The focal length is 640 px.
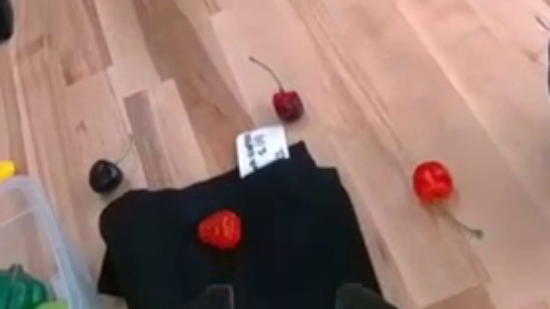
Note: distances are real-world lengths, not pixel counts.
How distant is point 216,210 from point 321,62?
14.6 centimetres

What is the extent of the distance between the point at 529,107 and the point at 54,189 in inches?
13.32

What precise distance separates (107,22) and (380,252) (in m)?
0.326

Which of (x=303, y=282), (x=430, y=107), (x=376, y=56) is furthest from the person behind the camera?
(x=376, y=56)

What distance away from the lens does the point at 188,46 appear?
20.83 inches

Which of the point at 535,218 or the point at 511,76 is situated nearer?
the point at 535,218

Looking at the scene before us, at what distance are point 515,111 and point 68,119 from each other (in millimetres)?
333

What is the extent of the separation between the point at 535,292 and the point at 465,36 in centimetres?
19.6

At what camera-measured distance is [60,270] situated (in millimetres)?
334

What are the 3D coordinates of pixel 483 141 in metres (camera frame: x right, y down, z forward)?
(0.133, -0.007, 0.423)

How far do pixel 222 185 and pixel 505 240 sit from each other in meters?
0.182

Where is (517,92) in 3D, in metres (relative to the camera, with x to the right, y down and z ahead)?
(0.159, -0.040, 0.439)

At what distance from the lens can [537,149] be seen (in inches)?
16.21

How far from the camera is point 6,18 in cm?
24.4

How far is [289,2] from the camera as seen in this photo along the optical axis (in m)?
0.532

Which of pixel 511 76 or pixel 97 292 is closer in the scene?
pixel 97 292

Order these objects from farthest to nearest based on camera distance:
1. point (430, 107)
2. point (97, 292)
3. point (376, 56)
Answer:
1. point (376, 56)
2. point (430, 107)
3. point (97, 292)

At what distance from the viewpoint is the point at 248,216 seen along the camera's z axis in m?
0.414

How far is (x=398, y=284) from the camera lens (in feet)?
1.246

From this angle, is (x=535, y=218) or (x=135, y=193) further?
(x=135, y=193)

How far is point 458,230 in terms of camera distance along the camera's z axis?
1.284ft

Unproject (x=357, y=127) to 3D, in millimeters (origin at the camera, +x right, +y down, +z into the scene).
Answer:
(56, -18, 449)

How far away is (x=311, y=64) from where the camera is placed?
49.0 cm
